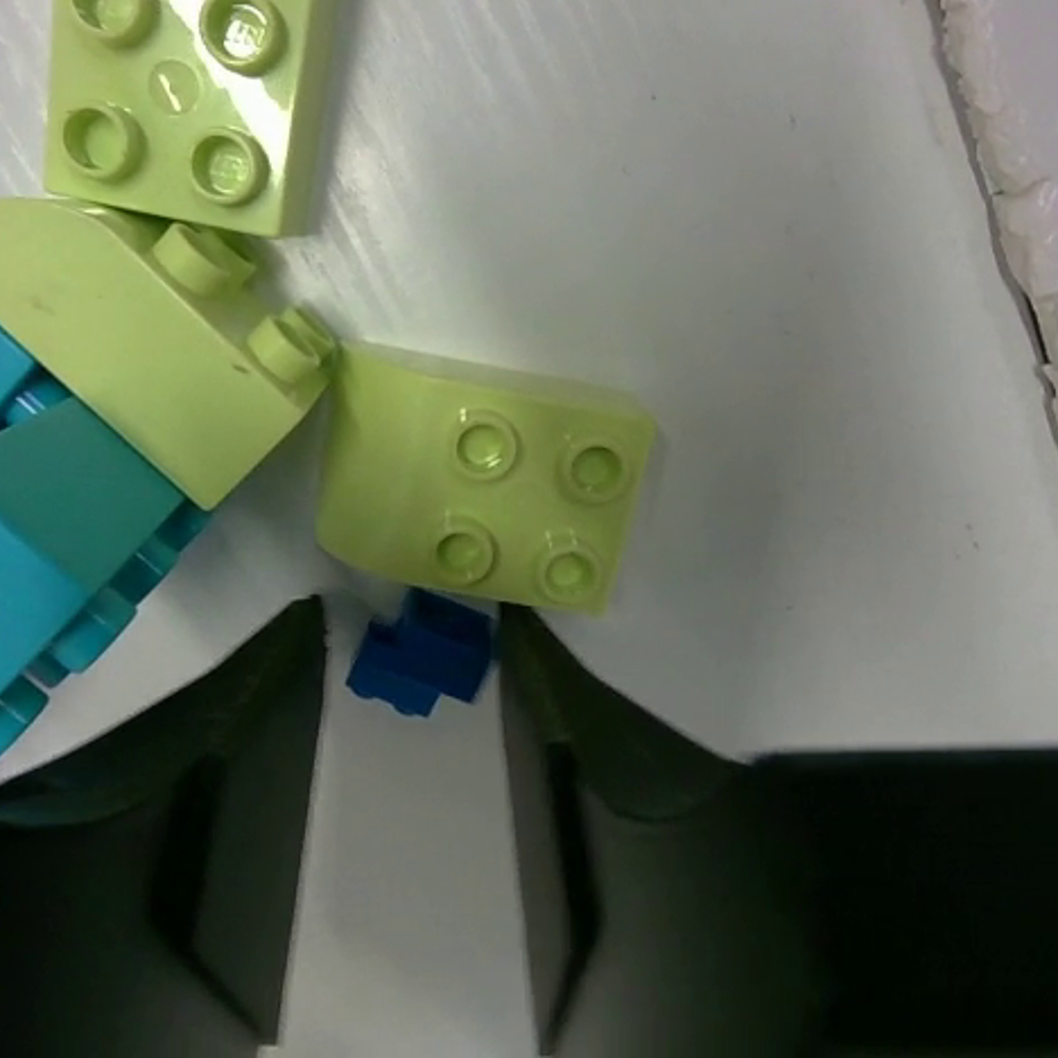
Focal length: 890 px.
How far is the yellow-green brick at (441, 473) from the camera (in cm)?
13.5
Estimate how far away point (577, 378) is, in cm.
14.1
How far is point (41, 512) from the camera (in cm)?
9.0
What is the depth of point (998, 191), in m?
0.13
